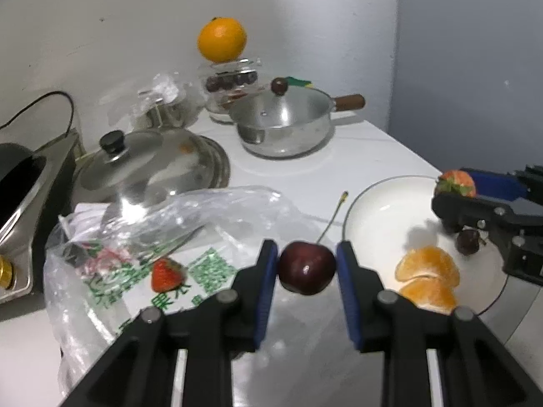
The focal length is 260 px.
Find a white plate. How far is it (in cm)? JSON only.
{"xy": [373, 216], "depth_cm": 28.0}
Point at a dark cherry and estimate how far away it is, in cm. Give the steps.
Pixel: (306, 268)
Opposite edges: (299, 294), (313, 242)
Span in pixels = sqrt((313 - 299)^2 + (294 - 242)^2) = 54 px
True span: about 2.5 cm
Depth = focal length * true span / span in pixels = 260 * 2.5 / 54 = 12.0 cm
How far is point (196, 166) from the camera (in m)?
0.345
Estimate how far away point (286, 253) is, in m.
0.116
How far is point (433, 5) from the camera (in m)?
0.368
